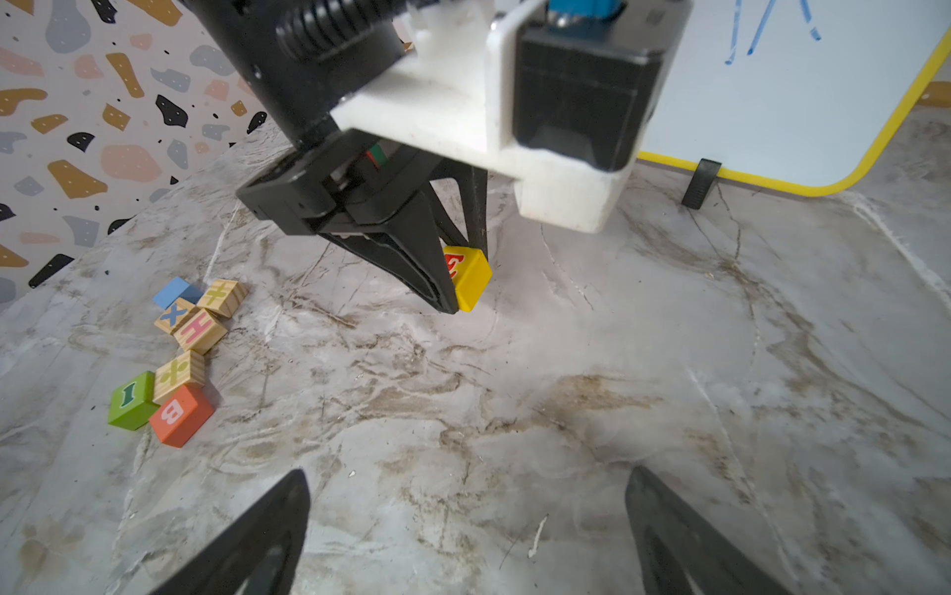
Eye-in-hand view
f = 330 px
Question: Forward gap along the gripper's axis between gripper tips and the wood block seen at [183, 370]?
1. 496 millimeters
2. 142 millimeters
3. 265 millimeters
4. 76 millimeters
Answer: 2.

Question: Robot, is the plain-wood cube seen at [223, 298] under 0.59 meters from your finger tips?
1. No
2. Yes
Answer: 2.

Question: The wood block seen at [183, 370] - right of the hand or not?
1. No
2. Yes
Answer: 1.

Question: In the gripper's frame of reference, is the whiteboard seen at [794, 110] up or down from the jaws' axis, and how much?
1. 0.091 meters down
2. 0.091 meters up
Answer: 2.

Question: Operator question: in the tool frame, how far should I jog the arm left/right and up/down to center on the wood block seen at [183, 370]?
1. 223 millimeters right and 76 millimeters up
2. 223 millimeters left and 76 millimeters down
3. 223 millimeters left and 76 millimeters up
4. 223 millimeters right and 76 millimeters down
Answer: 2.

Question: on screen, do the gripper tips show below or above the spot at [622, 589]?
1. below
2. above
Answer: 2.

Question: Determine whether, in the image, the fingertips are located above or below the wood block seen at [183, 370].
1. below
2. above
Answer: 1.

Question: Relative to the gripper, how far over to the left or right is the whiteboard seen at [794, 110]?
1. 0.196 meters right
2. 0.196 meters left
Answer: 1.

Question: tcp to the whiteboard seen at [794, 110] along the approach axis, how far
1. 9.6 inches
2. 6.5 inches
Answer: 2.

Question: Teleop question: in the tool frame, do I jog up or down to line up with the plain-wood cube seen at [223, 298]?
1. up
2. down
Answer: 2.

